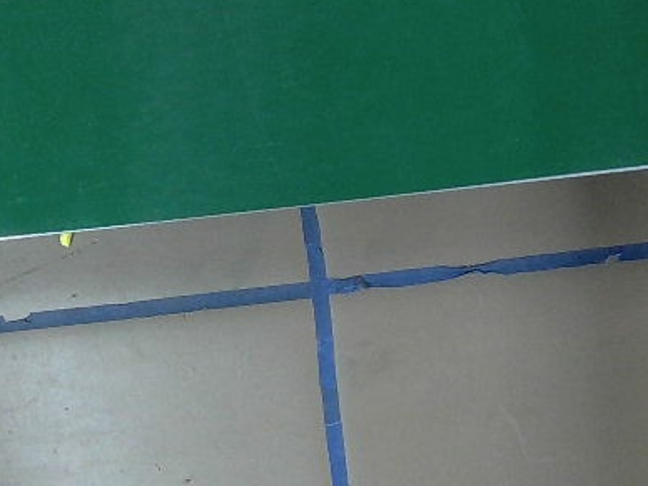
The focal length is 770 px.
Distance (the surface at 197,59, the surface at 471,293) (meters): 0.210
Distance (the surface at 104,430, the surface at 438,433) (meters): 0.206
Distance (the surface at 336,353, the surface at 632,436) (meters): 0.193
the surface at 471,293 camera range (meters): 0.469
the surface at 438,433 distance from lens (meters): 0.473
the surface at 197,59 depth (from camera) (meters): 0.391
the surface at 104,430 depth (from camera) (meters): 0.469
